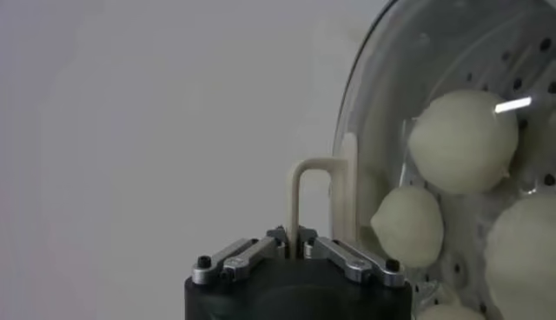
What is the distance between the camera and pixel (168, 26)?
0.583 meters
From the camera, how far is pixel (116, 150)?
0.548 meters
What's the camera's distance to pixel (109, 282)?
0.514 meters
